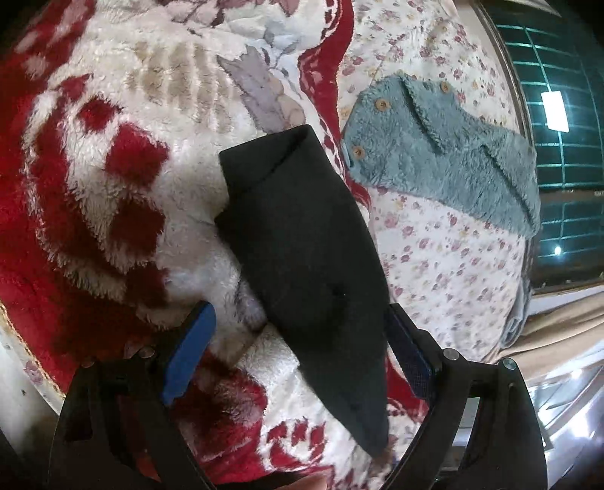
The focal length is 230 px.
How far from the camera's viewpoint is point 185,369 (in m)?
0.073

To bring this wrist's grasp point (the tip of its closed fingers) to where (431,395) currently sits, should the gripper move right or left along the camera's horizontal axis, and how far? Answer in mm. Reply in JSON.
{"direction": "right", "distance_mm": 46}

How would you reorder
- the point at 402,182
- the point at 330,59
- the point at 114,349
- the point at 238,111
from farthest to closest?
the point at 402,182, the point at 330,59, the point at 238,111, the point at 114,349

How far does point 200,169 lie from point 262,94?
0.358 feet

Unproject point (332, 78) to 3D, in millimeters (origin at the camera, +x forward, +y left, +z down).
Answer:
(338, -59, -305)

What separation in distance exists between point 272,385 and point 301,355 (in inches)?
1.31

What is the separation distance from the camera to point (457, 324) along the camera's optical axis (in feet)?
2.096

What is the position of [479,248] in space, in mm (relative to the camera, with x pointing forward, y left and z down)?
(506, -506, 6)

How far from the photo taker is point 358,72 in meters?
0.355

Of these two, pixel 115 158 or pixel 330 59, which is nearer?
pixel 115 158

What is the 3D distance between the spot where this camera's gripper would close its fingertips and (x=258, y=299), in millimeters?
24

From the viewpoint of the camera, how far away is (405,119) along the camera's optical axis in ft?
1.241

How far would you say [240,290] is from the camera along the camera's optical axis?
0.125 meters

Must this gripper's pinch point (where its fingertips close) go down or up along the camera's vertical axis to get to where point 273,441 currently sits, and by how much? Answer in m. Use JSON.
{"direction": "down", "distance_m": 0.115}

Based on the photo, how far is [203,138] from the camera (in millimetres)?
109

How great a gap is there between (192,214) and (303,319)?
91 millimetres

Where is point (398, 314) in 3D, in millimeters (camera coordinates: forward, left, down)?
(99, -47, 32)

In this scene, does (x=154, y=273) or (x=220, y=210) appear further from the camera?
(x=220, y=210)

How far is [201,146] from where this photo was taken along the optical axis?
108 millimetres

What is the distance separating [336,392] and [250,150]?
0.200 m

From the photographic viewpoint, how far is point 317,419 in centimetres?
17.2

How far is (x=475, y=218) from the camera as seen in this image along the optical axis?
1.557 ft

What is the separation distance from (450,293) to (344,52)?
67.8cm

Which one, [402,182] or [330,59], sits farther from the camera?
[402,182]

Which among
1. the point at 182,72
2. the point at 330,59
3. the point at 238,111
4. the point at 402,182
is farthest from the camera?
the point at 402,182

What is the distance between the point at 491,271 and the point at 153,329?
791mm

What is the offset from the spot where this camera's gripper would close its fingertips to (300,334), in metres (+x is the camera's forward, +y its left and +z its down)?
(0.011, -0.001, 0.022)
